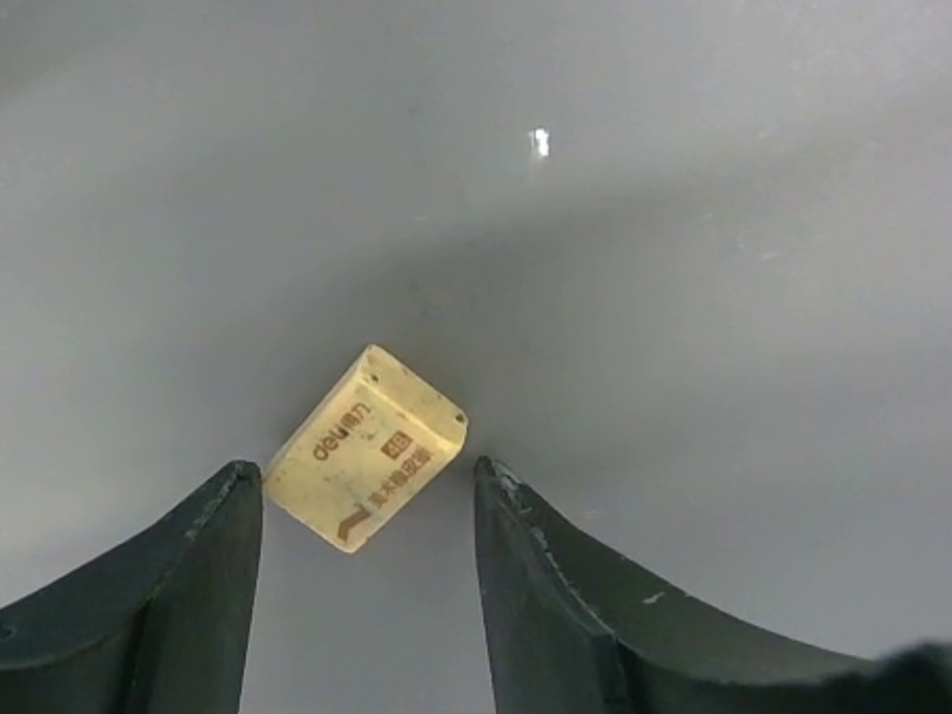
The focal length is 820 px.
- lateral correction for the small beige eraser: right: 0.3 cm
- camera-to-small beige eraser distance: 13.4 cm
